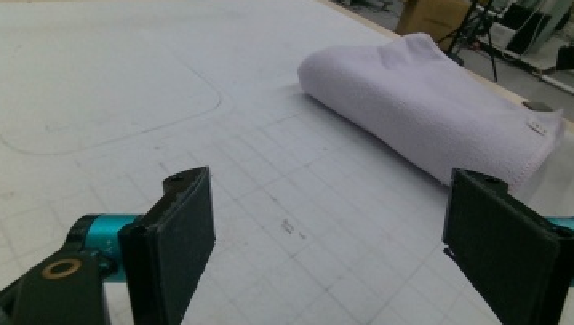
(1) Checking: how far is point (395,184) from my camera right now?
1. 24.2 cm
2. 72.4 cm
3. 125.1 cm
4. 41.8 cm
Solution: 1
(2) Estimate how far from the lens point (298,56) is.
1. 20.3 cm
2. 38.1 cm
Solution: 2
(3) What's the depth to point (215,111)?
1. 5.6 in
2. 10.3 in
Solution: 2
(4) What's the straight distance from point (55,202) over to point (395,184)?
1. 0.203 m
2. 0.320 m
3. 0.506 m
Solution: 1
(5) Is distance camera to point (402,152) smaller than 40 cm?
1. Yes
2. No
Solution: 1
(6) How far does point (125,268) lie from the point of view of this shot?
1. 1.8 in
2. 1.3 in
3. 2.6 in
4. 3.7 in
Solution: 3
